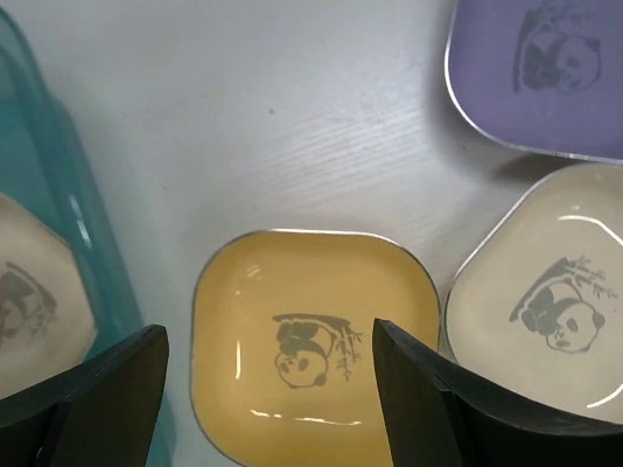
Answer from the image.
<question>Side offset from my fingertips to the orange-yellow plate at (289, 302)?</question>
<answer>8 mm to the right</answer>
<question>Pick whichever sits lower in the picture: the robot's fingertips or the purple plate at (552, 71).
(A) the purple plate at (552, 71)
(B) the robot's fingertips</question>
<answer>(B)</answer>
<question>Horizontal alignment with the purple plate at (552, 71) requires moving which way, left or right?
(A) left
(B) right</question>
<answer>(B)</answer>
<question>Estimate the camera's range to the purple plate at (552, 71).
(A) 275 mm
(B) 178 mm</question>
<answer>(A)</answer>
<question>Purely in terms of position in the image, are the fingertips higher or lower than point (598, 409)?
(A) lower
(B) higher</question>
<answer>(B)</answer>
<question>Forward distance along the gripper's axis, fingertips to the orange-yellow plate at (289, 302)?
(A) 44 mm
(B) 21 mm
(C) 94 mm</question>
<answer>(C)</answer>
